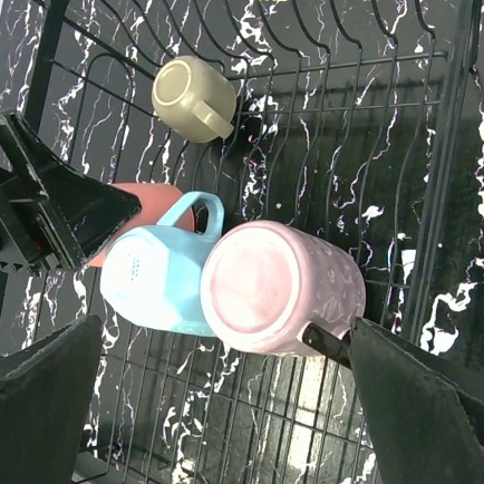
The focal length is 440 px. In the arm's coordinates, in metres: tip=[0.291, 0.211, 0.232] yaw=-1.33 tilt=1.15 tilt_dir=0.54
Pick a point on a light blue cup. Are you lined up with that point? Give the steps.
Light blue cup: at (152, 268)
Spot straight below the gripper: (383, 343)
Gap right in the picture ≈ -0.110 m
Gap up in the picture ≈ 0.048 m
Picture right, in the arm's axes = (cos(yaw), sin(yaw)) = (cos(-1.33), sin(-1.33)) = (0.238, -0.971)
Picture up, in the arm's axes = (-sin(yaw), cos(yaw)) = (0.971, 0.238)
Move = gap right · picture right + gap up · picture up = -0.110 · (0.238, -0.971) + 0.048 · (0.971, 0.238) = (0.020, 0.118) m
Target = tip + move = (0.291, 0.211) + (0.020, 0.118) = (0.311, 0.329) m
Distance to move = √(0.020² + 0.118²) = 0.120 m
Lined up (within 0.02 m)? 0.120 ≥ 0.02, so no
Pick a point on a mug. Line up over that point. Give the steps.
Mug: at (273, 279)
Spot straight below the gripper: (383, 343)
Gap right in the picture ≈ -0.033 m
Gap up in the picture ≈ 0.036 m
Picture right, in the arm's axes = (cos(yaw), sin(yaw)) = (cos(-1.33), sin(-1.33)) = (0.238, -0.971)
Picture up, in the arm's axes = (-sin(yaw), cos(yaw)) = (0.971, 0.238)
Move = gap right · picture right + gap up · picture up = -0.033 · (0.238, -0.971) + 0.036 · (0.971, 0.238) = (0.027, 0.041) m
Target = tip + move = (0.291, 0.211) + (0.027, 0.041) = (0.318, 0.252) m
Distance to move = √(0.027² + 0.041²) = 0.049 m
Already lined up (within 0.02 m)? 0.049 ≥ 0.02, so no
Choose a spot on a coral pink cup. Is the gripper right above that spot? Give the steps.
Coral pink cup: at (157, 197)
Spot straight below the gripper: (383, 343)
Gap right in the picture ≈ -0.152 m
Gap up in the picture ≈ 0.120 m
Picture right, in the arm's axes = (cos(yaw), sin(yaw)) = (cos(-1.33), sin(-1.33)) = (0.238, -0.971)
Picture up, in the arm's axes = (-sin(yaw), cos(yaw)) = (0.971, 0.238)
Move = gap right · picture right + gap up · picture up = -0.152 · (0.238, -0.971) + 0.120 · (0.971, 0.238) = (0.080, 0.176) m
Target = tip + move = (0.291, 0.211) + (0.080, 0.176) = (0.371, 0.387) m
Distance to move = √(0.080² + 0.176²) = 0.193 m
Lined up (within 0.02 m)? 0.193 ≥ 0.02, so no
